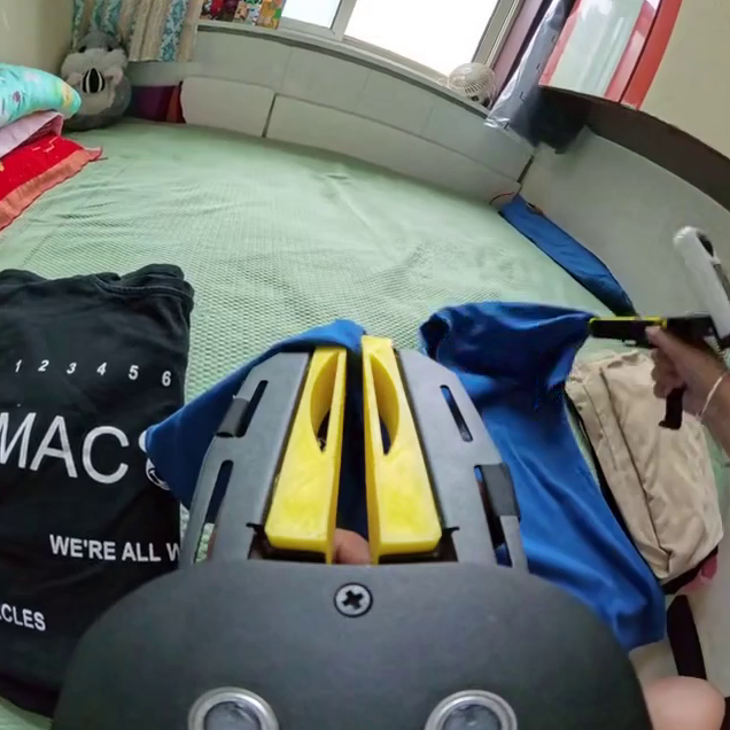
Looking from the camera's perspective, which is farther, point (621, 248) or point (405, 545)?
point (621, 248)

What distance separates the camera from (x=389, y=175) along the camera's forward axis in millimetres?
1421

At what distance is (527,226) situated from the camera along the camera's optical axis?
4.914 ft

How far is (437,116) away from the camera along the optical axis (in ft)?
4.531

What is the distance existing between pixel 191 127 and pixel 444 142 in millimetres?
1301

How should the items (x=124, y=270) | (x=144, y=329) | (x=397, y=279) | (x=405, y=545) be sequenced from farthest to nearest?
(x=397, y=279)
(x=124, y=270)
(x=144, y=329)
(x=405, y=545)

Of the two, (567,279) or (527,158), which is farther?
(527,158)

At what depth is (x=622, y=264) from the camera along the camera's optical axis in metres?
1.264

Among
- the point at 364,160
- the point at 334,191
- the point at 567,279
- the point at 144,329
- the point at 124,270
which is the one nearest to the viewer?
the point at 144,329

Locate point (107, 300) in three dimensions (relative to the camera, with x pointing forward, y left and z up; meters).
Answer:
(0.282, 0.281, 0.069)

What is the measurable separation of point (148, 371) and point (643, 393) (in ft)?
2.373

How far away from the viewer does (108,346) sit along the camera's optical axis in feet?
0.817

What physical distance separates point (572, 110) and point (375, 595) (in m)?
2.019

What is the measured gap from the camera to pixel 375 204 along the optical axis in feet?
3.267

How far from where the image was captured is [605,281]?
1.162 m

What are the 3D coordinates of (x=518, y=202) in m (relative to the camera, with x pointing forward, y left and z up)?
(1.601, -0.884, 0.925)

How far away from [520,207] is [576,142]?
22.00 inches

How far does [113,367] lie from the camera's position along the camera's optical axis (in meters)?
0.238

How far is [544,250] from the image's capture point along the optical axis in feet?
4.548

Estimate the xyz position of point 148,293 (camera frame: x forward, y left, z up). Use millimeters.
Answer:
(295, 231, 76)

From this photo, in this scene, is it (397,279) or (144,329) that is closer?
(144,329)

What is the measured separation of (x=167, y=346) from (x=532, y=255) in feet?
4.647

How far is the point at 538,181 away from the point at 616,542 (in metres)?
2.025
